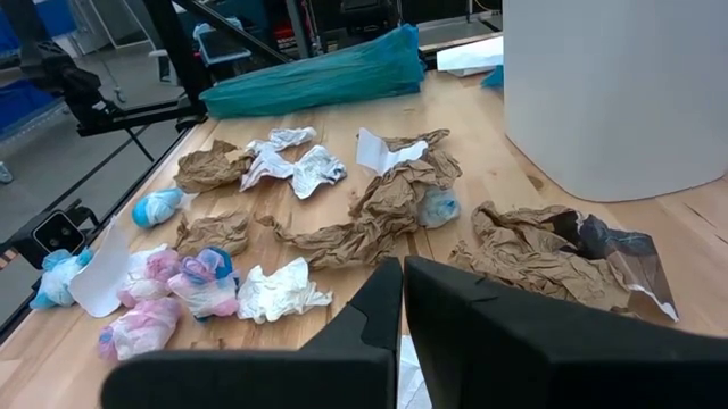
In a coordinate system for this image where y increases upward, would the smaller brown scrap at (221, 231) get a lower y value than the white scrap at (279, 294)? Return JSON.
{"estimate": "no"}
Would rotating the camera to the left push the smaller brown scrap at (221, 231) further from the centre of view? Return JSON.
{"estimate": "no"}
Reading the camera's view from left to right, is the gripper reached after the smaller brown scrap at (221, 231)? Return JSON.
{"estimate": "yes"}
